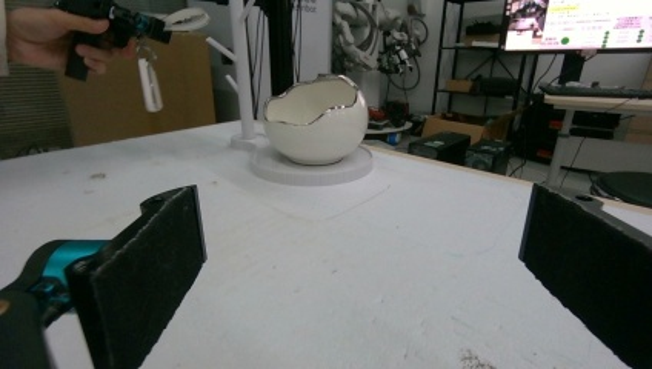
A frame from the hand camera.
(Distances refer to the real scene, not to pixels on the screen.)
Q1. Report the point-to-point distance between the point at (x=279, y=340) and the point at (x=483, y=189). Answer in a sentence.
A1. From the point at (x=279, y=340) to the point at (x=483, y=189) it is 0.297 metres.

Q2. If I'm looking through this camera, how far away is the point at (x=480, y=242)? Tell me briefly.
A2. The point at (x=480, y=242) sits 0.278 metres from the camera.

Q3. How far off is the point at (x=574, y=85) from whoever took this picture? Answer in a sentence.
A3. The estimated depth of the point at (x=574, y=85) from the camera is 1.411 metres.

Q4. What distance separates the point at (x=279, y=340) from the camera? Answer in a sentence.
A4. The point at (x=279, y=340) has a depth from the camera of 0.185 metres.

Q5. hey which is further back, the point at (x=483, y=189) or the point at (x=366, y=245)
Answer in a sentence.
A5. Ranking the point at (x=483, y=189) and the point at (x=366, y=245) by depth, the farther comes out as the point at (x=483, y=189).

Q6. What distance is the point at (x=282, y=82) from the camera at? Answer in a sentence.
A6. Seen from the camera, the point at (x=282, y=82) lies at a depth of 1.390 metres.

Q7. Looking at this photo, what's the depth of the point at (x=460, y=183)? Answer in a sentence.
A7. Measured from the camera, the point at (x=460, y=183) is 0.402 metres away.

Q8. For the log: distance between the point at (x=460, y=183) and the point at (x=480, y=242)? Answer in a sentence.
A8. The direct distance between the point at (x=460, y=183) and the point at (x=480, y=242) works out to 0.136 metres.

